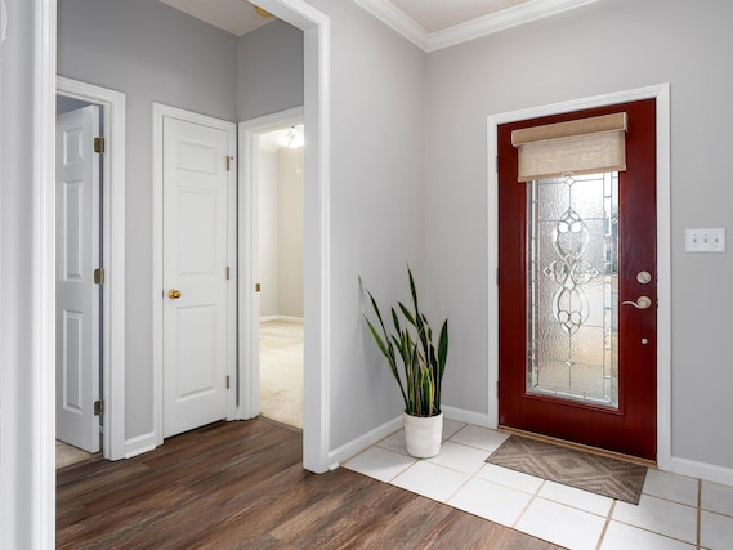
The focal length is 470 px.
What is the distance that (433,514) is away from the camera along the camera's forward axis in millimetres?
2061

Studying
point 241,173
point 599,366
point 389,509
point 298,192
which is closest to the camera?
point 389,509

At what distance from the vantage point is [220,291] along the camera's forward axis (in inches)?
130

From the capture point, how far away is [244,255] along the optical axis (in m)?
3.37

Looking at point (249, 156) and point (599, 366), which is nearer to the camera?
point (599, 366)

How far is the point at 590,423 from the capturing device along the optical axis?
8.79 feet

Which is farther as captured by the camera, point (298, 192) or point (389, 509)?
point (298, 192)

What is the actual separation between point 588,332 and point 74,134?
10.5 feet

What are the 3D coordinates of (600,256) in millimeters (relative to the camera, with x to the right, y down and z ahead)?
(1341, -103, 2640)

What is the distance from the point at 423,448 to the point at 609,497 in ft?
3.09

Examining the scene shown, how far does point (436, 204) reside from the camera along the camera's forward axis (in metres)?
3.29

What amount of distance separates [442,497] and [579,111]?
2.26 metres

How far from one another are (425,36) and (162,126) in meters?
1.82

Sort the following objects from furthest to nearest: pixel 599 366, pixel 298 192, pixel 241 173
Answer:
1. pixel 298 192
2. pixel 241 173
3. pixel 599 366

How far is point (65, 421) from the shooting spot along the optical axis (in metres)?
2.92

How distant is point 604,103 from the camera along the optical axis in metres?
2.61

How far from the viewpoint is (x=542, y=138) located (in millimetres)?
2750

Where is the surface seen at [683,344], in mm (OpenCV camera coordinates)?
(1652, 362, 2393)

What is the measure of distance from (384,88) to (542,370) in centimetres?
201

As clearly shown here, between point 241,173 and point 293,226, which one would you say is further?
point 293,226

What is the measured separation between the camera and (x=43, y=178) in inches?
53.5

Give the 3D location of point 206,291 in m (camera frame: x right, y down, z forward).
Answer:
(-1.08, 0.11, 3.21)

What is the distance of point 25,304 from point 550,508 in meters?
2.12
